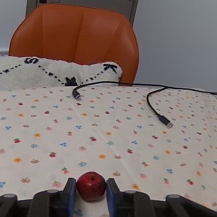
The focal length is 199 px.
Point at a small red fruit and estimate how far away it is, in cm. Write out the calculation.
Location: (91, 188)
Opposite edges: (91, 171), (91, 201)
Apparent size = 201 - 171 = 30 px
Real size ~ 2.5 cm
Depth = focal length * real size / apparent size = 199 * 2.5 / 30 = 16.6 cm
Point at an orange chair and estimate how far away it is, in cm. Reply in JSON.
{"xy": [75, 40], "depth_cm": 71.4}
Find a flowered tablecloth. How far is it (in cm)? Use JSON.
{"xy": [41, 139], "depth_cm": 22.2}
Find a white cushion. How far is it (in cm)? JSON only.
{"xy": [51, 75], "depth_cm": 63.1}
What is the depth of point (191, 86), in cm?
107.5
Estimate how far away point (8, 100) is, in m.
0.283
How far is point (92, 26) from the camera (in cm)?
68.6
